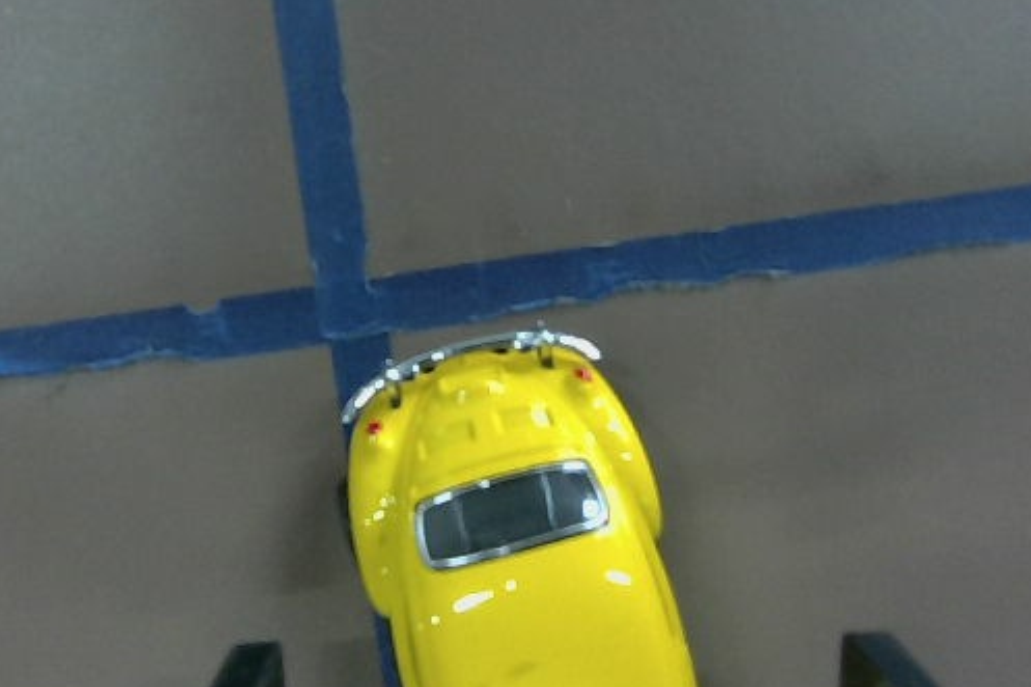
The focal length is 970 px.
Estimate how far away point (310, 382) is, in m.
0.163
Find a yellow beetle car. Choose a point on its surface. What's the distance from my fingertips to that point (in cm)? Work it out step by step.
Where the fingertips would meet: pixel (556, 663), depth ~ 16.0 cm
Yellow beetle car: pixel (503, 486), depth ~ 13.6 cm
Forward = object depth - fingertip depth = 13.6 - 16.0 = -2.4 cm
Right of the fingertips ~ -0.9 cm
Down from the fingertips ~ -3.3 cm
Distance = sqrt(forward**2 + right**2 + down**2) = sqrt((-2.4)**2 + (-0.9)**2 + (-3.3)**2) = 4.2 cm
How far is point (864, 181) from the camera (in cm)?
16.7
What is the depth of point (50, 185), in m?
0.160
